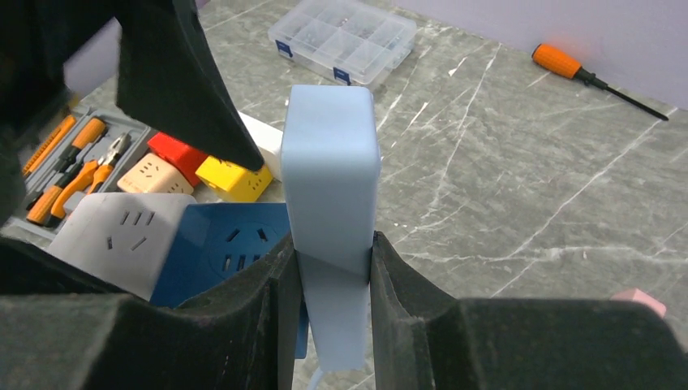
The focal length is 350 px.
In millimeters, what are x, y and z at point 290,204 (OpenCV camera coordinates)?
(-18, 3, 104)

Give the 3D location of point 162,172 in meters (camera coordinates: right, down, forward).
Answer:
(-0.232, -0.026, 0.432)

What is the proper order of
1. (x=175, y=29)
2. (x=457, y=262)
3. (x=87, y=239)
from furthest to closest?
(x=457, y=262), (x=87, y=239), (x=175, y=29)

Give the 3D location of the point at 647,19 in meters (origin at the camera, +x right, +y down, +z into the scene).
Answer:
(0.345, -0.202, 0.404)

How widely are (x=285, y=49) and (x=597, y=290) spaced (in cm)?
52.1

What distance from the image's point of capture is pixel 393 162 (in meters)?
0.47

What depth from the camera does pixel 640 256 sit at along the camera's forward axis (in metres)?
0.37

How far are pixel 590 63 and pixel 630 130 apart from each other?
0.11 metres

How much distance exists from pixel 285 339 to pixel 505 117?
47.2 centimetres

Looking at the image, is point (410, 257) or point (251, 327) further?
point (410, 257)

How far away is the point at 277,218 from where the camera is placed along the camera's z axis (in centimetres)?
16.7

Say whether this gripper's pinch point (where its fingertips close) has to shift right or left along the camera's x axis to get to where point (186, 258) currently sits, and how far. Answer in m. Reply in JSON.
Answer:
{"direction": "left", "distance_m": 0.066}

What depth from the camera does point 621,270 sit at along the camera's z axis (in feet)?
1.21

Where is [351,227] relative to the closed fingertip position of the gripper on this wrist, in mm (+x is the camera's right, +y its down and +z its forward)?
(6, -8, -38)

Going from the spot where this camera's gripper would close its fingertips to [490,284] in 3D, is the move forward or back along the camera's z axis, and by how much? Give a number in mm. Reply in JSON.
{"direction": "forward", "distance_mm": 229}

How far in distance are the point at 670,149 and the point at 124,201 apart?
1.856 ft

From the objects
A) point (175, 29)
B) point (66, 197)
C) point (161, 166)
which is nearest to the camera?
point (175, 29)

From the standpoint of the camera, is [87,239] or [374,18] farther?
[374,18]

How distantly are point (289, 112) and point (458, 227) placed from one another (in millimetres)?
346

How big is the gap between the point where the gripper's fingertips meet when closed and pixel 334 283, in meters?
0.02

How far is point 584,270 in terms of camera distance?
0.37 metres

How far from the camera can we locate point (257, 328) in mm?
65

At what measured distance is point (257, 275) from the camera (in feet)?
0.31

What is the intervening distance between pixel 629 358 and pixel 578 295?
15.94 inches

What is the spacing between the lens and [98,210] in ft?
0.56

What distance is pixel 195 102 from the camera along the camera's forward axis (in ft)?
0.54

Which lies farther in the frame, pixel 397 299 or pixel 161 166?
pixel 161 166
